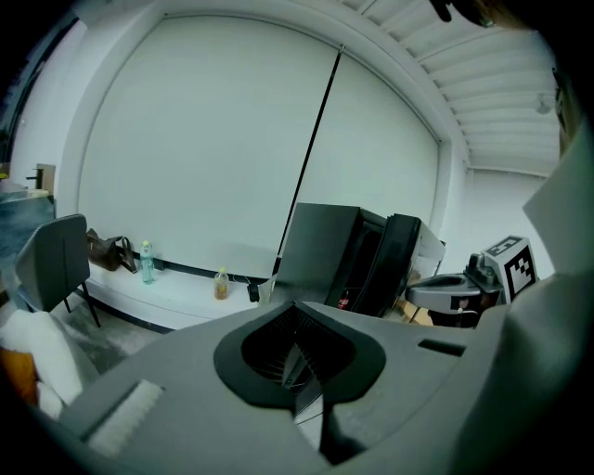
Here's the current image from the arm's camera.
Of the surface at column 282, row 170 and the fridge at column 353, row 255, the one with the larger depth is the surface at column 282, row 170.
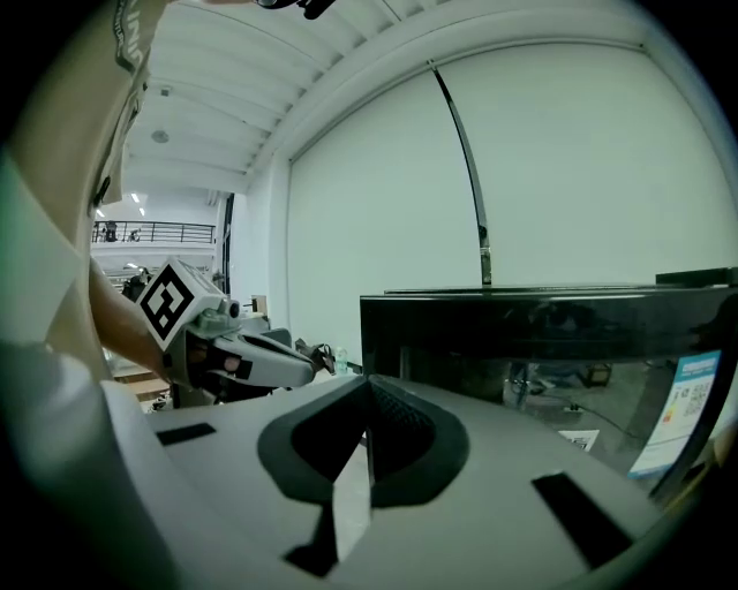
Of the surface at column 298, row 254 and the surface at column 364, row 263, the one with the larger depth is the surface at column 298, row 254.
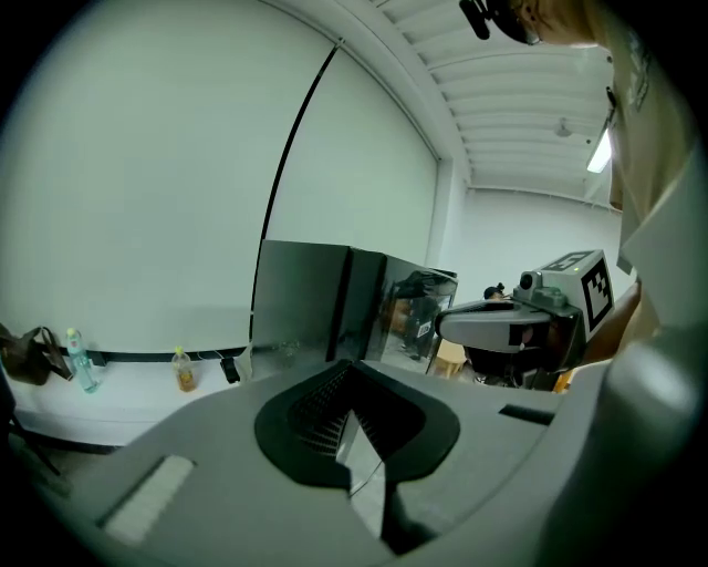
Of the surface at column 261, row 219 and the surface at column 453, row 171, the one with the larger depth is the surface at column 453, row 171.
